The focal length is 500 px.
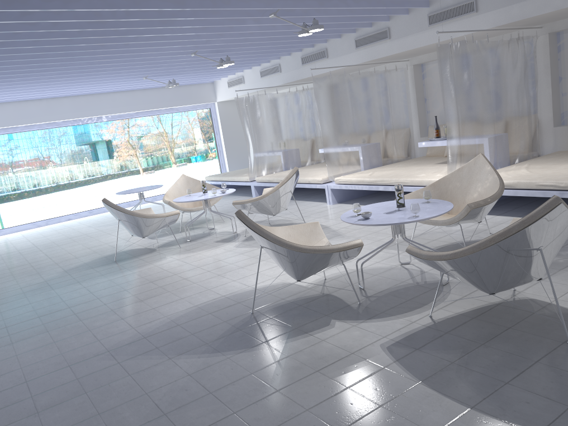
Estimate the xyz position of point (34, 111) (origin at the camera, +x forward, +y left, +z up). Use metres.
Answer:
(9.58, 4.82, 1.96)

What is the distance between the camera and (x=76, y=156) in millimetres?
11722

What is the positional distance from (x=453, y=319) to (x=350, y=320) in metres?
0.63

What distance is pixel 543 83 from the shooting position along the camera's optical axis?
6.41m

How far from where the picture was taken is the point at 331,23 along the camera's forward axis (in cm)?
643

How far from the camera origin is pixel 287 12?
5606 mm

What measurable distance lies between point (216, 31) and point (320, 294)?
368 centimetres

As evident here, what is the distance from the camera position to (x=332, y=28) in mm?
6863

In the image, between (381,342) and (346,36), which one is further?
(346,36)

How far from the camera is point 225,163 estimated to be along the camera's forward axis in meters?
12.1

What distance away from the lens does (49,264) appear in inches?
246

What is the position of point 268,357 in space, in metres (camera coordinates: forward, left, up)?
(2.85, 0.09, -0.83)

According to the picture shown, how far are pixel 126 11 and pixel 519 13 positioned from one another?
4173 mm

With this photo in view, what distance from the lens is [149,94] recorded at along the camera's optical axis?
1081cm

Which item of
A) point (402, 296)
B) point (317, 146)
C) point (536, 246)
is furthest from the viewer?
point (317, 146)

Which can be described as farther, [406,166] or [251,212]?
[406,166]

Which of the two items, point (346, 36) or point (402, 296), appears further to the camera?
point (346, 36)

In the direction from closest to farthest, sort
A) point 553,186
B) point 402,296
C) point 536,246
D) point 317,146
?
point 536,246 → point 402,296 → point 553,186 → point 317,146

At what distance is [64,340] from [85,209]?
8.95 meters

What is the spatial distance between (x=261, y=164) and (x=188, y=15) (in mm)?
4462

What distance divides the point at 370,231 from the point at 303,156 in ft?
15.1

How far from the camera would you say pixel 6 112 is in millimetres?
9320

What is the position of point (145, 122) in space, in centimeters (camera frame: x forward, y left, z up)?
(1259, 351, 229)
